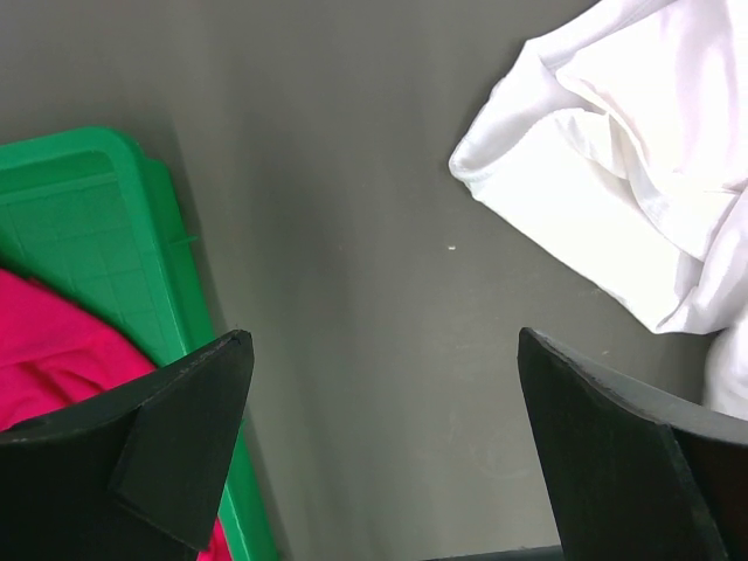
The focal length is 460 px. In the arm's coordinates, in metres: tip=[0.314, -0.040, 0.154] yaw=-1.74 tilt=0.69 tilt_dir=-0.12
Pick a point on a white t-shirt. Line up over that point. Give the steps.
White t-shirt: pixel (605, 146)
Where the gripper would land: (395, 272)
Gap right in the image ≈ 0.108 m
Gap up in the image ≈ 0.070 m
Image right, in the arm's axes = (cos(yaw), sin(yaw)) = (cos(-1.74), sin(-1.74)) = (-0.168, -0.986)
Image up, in the arm's axes = (-sin(yaw), cos(yaw)) = (0.986, -0.168)
Move = gap right × image right + gap up × image up = 0.108 × (-0.168, -0.986) + 0.070 × (0.986, -0.168) = (0.051, -0.118) m
Goal = tip + move = (0.314, -0.040) + (0.051, -0.118) = (0.365, -0.158) m
Length of the move = √(0.051² + (-0.118)²) = 0.129 m
Lined up already (within 0.02 m)? 0.129 ≥ 0.02, so no
